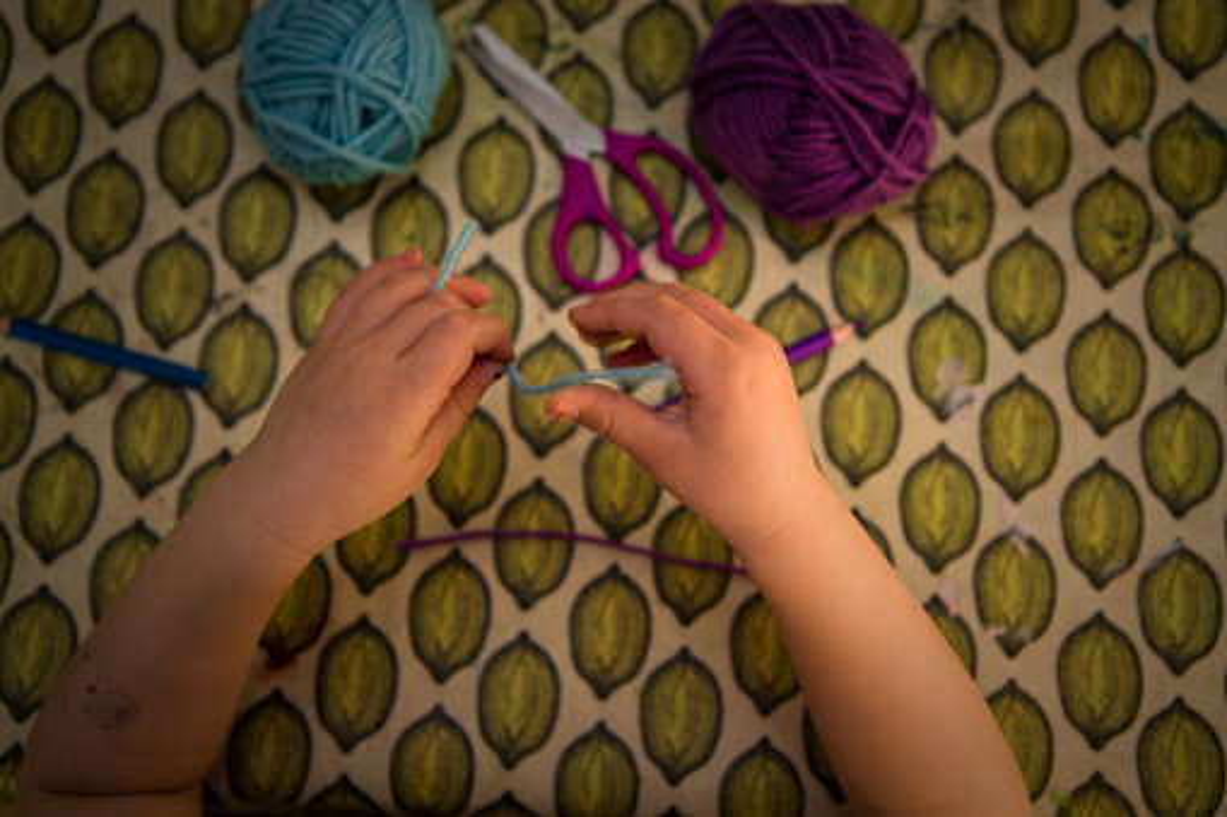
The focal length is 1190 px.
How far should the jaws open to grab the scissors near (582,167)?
In reality, the scissors near (582,167) is 5.7 cm wide.

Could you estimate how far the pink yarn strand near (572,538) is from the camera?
The camera sees the pink yarn strand near (572,538) at a depth of 46.1 cm.

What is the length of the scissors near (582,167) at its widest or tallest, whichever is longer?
The estimated length of the scissors near (582,167) is 12.7 cm.

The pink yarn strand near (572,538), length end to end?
The physical length of the pink yarn strand near (572,538) comes to roughly 13.5 cm.

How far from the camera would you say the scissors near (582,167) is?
The z-distance from the camera to the scissors near (582,167) is 47.9 cm.

